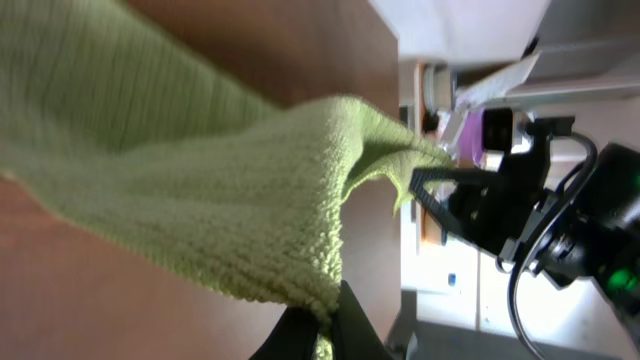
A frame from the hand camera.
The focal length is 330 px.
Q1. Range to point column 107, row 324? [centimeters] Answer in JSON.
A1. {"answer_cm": 20.1}

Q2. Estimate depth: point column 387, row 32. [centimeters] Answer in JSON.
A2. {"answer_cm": 81.2}

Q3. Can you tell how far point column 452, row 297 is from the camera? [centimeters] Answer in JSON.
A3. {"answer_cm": 363.7}

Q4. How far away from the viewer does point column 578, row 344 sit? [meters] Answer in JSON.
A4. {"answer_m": 3.131}

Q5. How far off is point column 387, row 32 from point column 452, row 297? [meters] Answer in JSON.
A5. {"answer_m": 3.537}

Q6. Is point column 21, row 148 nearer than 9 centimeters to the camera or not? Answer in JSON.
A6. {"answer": false}

